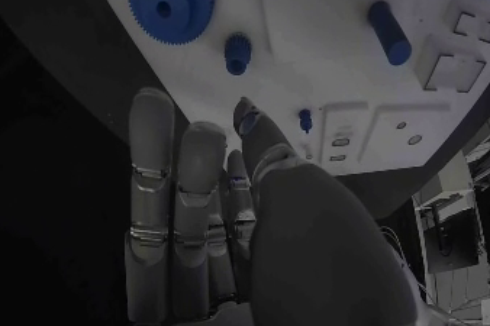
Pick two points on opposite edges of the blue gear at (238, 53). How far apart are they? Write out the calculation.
Actual size ≈ 2.7 cm
Edges: (238, 34), (238, 74)
Size in the image = 74 - 34 = 40 px
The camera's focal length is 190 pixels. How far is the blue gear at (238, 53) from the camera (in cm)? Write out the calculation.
Distance = focal length · actual size / size in the image = 190 · 2.7 / 40 = 12.8 cm
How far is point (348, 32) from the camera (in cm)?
12.2
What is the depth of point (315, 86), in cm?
18.2
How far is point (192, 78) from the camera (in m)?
0.168
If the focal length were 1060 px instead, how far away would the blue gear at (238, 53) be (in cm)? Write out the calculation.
Distance = focal length · actual size / size in the image = 1060 · 2.7 / 40 = 71.5 cm
